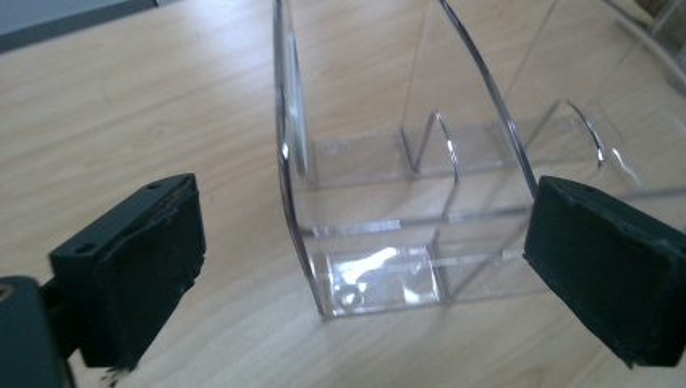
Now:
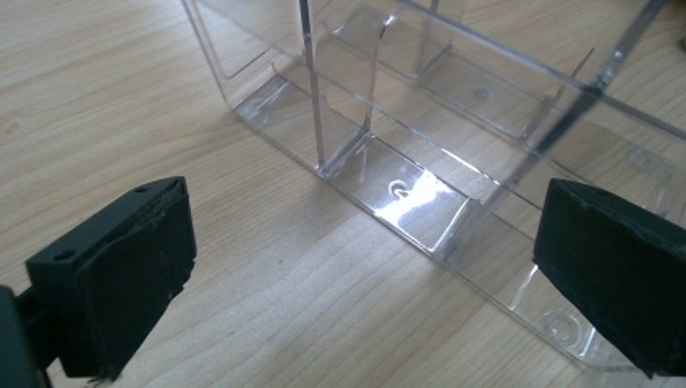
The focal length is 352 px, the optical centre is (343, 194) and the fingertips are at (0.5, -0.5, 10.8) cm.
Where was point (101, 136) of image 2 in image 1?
[219, 140]
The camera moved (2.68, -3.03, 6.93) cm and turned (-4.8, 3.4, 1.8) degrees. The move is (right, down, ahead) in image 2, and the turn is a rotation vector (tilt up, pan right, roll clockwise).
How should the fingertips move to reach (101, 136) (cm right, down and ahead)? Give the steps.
Same point in image 1: (219, 140)
Lens distortion: small
With the camera's turn undone = (219, 140) rotated by (4.8, -3.4, -1.8) degrees = (191, 112)
Parallax in x = 191 - 101 = 90 px
Pixels from centre = 191 - 343 = -152 px
Depth = (focal length × move right - pixels from centre × move ahead) / parallax = (352 × 2.68 - (-152) × 6.93) / 90 = (943.36 - (-1053.36)) / 90 = 1996.72 / 90 = 22.2 cm
Right of the camera = (x - centre x) × depth / focal length = (101 - 343) × 22.2 / 352 = -15.3 cm
Down from the camera = (y - centre y) × depth / focal length = (136 - 194) × 22.2 / 352 = -3.7 cm
Offset = (right, down, depth) - fingertips = (-15.3, -3.7, 22.2) - (0.5, -0.5, 10.8) = (-15.8, -3.2, 11.4) cm
Between the fingers? no
